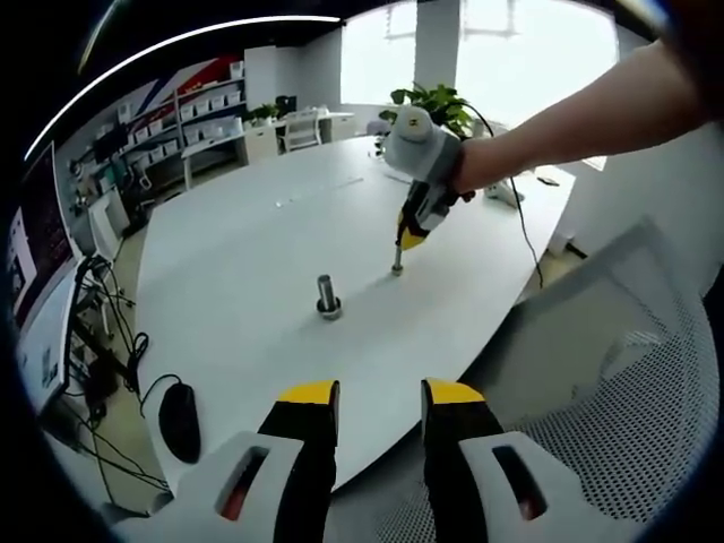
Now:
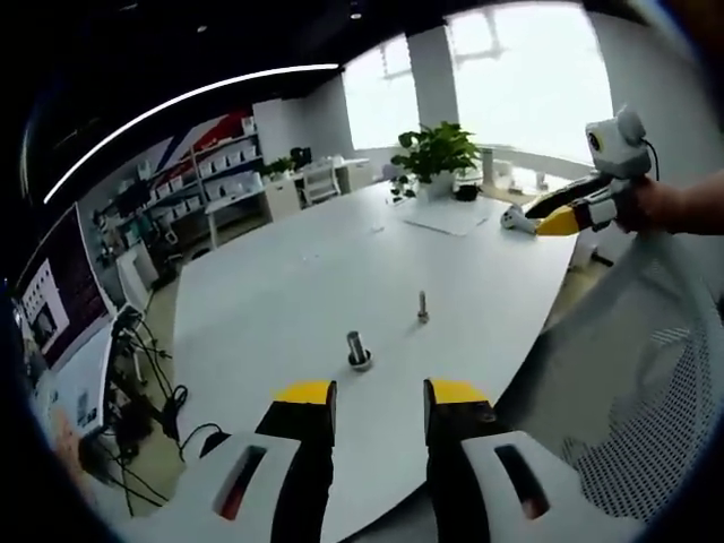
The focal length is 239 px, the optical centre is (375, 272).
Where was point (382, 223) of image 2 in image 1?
[362, 174]
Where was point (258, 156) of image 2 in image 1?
[242, 102]
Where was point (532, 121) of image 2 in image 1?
[530, 105]
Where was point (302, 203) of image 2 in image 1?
[281, 150]
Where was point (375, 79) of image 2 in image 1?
[375, 38]
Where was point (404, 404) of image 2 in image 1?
[373, 359]
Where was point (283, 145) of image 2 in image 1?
[269, 92]
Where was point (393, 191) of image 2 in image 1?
[376, 145]
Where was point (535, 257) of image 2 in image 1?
[514, 231]
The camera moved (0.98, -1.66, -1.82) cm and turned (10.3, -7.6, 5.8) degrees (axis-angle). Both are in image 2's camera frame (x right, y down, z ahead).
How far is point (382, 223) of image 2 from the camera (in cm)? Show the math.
In image 1: (362, 174)
Lens distortion: small
Without the rotation = (362, 174) rotated by (-10.3, 7.6, -5.8) degrees = (386, 221)
Disparity in x = 386 - 382 = 4 px, too small to triangulate
Depth ~ 84.4 cm
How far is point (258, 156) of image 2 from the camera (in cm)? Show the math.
In image 1: (242, 102)
Lens distortion: too large to triangulate
Depth ~ 452.9 cm
